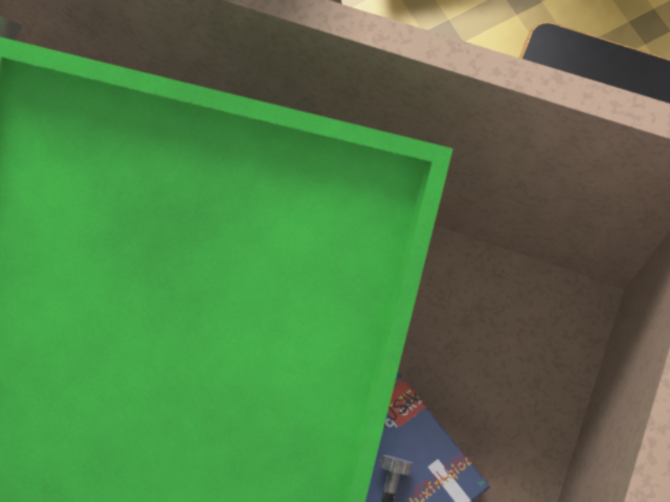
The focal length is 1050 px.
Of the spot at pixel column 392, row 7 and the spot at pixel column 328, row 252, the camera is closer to the spot at pixel column 328, row 252.
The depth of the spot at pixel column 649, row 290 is 44.4cm.
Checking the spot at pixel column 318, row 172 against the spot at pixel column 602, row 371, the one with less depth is the spot at pixel column 318, row 172.
